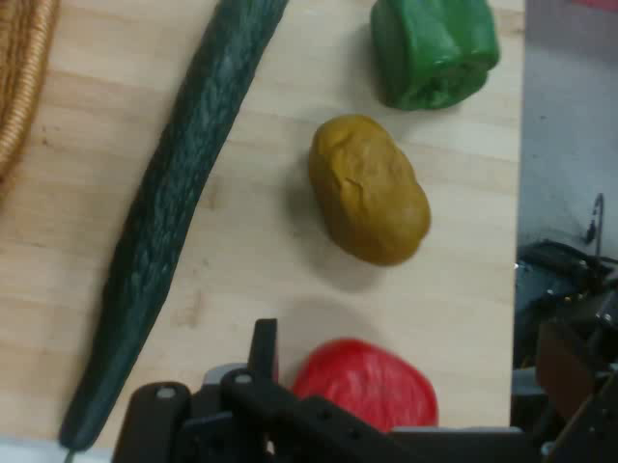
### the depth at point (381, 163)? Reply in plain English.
Close to 12.7 inches.

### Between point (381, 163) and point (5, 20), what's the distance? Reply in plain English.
Approximately 9.5 inches.

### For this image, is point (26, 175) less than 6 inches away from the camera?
No.

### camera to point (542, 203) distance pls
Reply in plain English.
About 50.5 inches.

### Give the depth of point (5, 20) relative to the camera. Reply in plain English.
That's 13.8 inches.

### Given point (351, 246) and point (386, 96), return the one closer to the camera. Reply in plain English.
That's point (351, 246).

